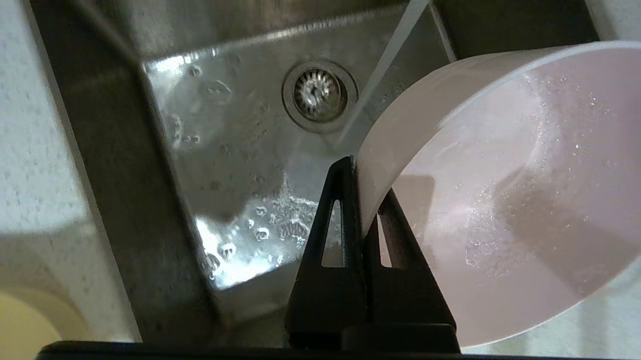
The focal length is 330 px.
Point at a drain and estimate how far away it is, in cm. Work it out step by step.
Location: (319, 86)
Edges: (285, 78), (348, 111)
Apparent size = √((348 − 285)² + (111 − 78)²) = 71 px
Physical size ≈ 10.8 cm
Depth = focal length × physical size ÷ apparent size = 330 × 10.8 ÷ 71 = 50.2 cm
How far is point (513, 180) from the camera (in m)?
0.170
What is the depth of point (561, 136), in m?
0.153
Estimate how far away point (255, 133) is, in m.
0.475
